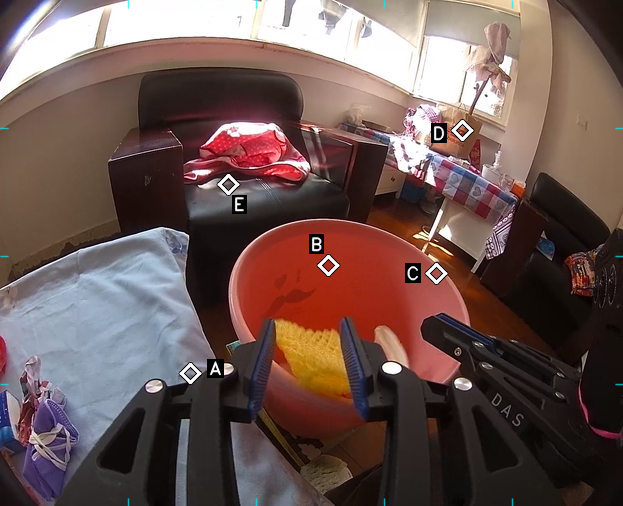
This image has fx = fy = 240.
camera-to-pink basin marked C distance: 245 millimeters
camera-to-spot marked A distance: 147 millimeters
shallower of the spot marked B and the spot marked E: The spot marked B
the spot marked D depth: 1200 millimeters
